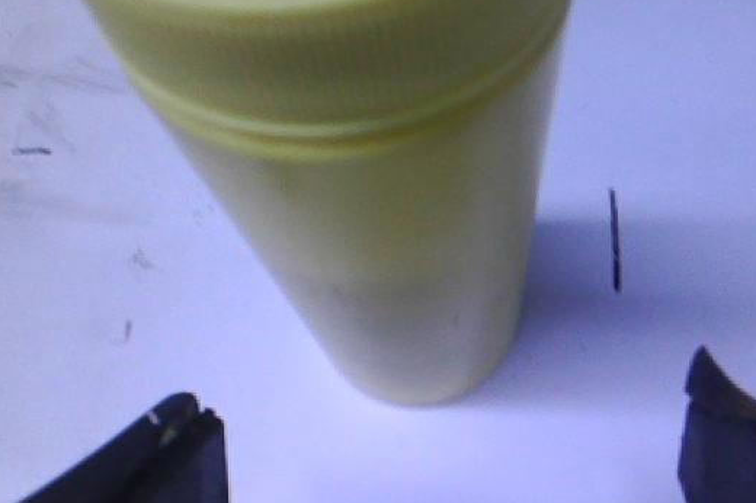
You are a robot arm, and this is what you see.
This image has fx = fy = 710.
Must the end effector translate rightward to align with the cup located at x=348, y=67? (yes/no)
No
